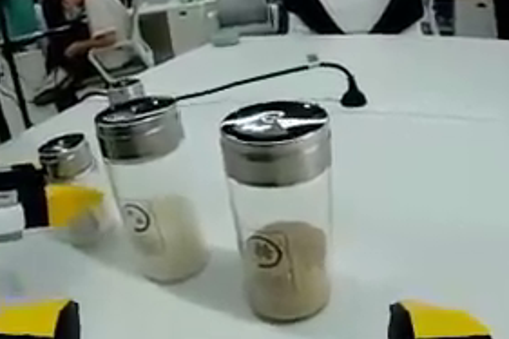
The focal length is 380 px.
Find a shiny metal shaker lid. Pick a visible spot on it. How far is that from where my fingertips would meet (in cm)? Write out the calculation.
Where the fingertips would meet: at (264, 291), depth ≈ 12.8 cm
Shiny metal shaker lid: at (276, 144), depth ≈ 16.2 cm
Ahead = object depth - fingertip depth = 16.2 - 12.8 = 3.4 cm
Right of the fingertips ≈ 0.7 cm
Down from the fingertips ≈ -5.2 cm
Distance = √(ahead² + right² + down²) = √(3.4² + 0.7² + (-5.2)²) = 6.3 cm
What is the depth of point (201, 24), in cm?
346.8
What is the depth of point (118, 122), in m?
0.214
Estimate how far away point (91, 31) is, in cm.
217.8
